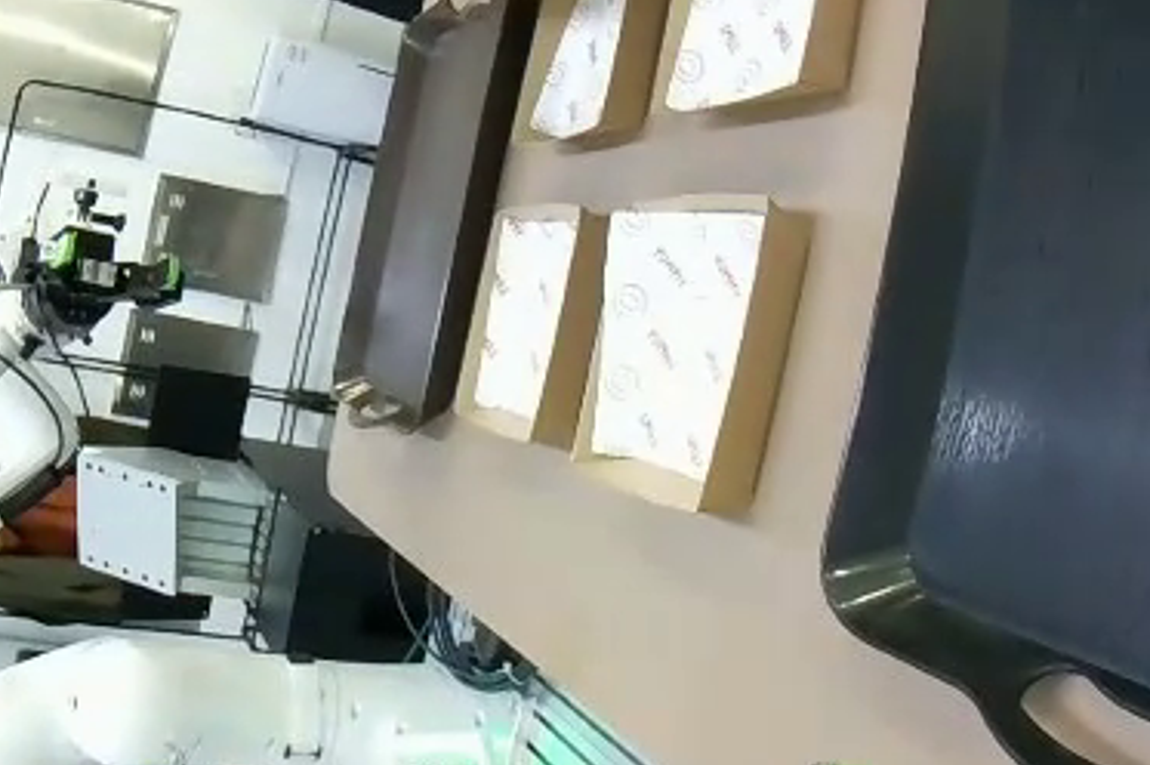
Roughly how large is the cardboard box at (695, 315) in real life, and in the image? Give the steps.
Actual span ≈ 15.1 cm
Edge pixels: (668, 504), (713, 196)
Apparent span = sqrt((713 - 668)^2 + (504 - 196)^2) = 311 px
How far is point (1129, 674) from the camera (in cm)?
29.5
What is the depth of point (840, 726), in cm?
42.0
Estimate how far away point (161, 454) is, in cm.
219.7
